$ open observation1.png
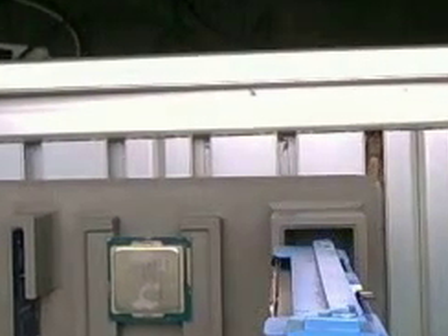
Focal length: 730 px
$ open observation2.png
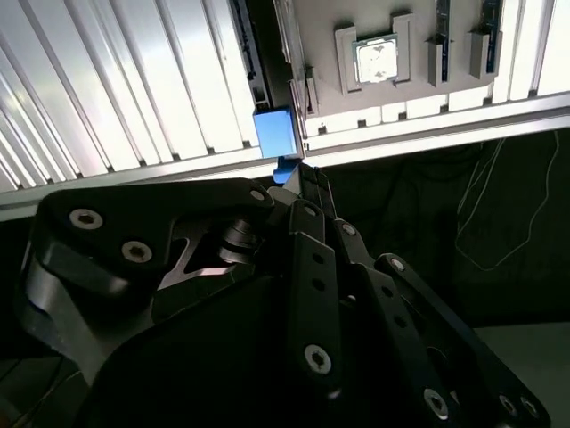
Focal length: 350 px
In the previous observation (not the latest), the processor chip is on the left.
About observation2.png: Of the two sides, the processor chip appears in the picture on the right.
